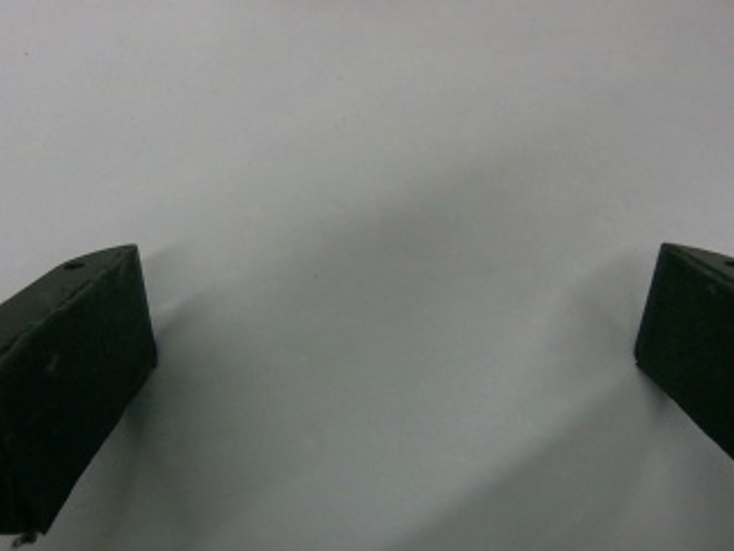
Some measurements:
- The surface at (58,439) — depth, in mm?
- 61 mm
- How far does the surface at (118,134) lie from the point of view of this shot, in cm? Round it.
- 11 cm
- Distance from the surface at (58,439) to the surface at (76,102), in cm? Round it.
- 9 cm
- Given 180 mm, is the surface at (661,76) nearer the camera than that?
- yes
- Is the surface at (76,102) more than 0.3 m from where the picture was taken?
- no
